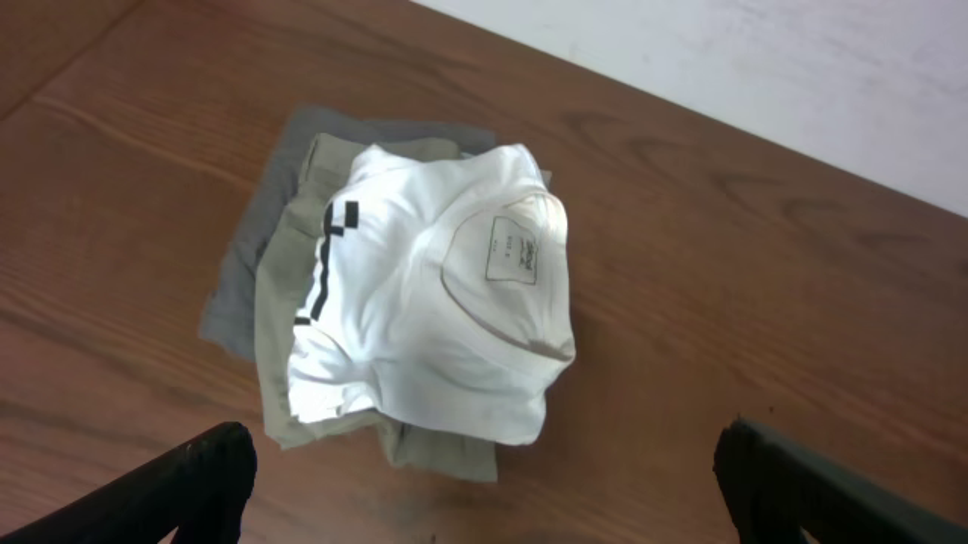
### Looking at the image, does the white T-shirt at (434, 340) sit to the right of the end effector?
Nope

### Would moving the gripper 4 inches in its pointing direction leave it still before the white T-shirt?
Yep

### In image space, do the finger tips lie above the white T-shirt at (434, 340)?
Nope

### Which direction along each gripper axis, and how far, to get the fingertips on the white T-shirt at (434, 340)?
Left: 1.5 inches, then down: 5.2 inches, then forward: 9.1 inches

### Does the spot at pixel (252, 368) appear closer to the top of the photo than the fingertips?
Yep

